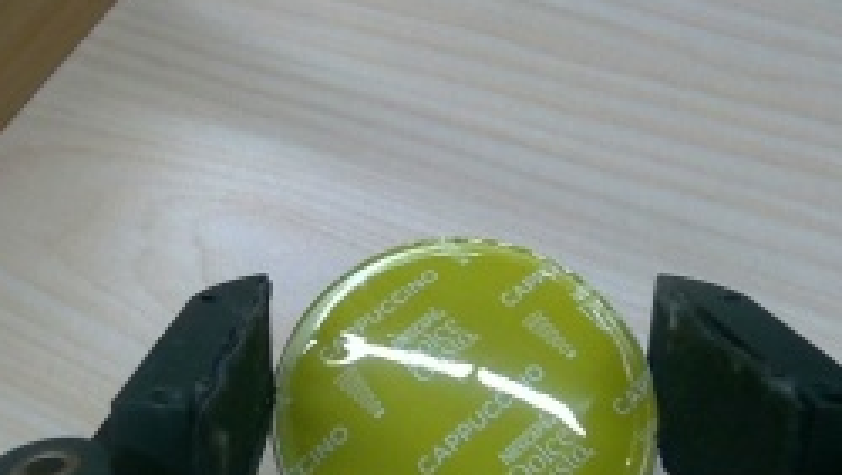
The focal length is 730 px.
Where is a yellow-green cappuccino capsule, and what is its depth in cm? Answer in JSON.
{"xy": [463, 419], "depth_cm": 8.9}
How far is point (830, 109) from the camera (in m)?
0.185
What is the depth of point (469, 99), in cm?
18.8
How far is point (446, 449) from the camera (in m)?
0.088
